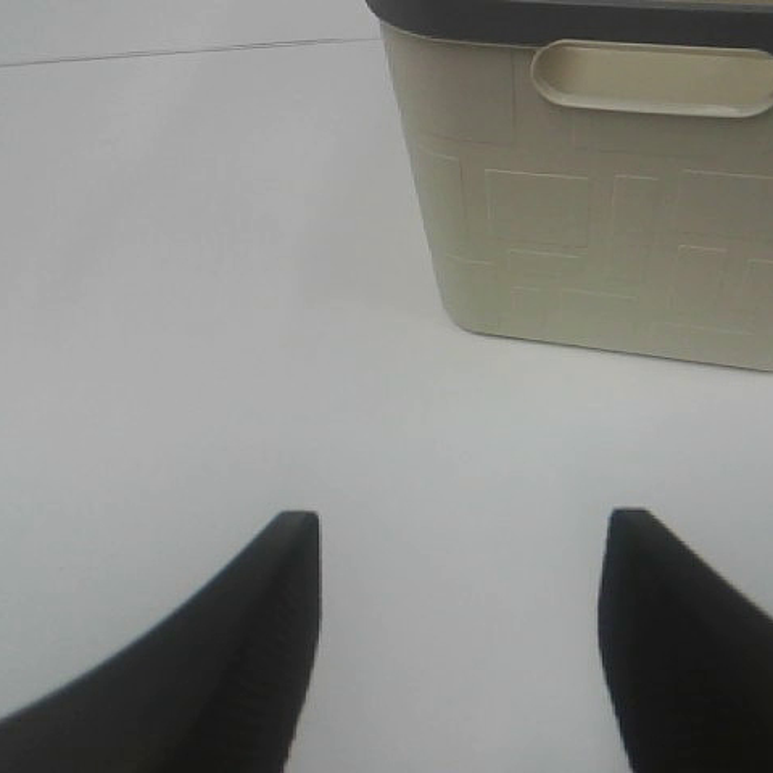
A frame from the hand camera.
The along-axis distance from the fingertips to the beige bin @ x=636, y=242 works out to 0.273m.
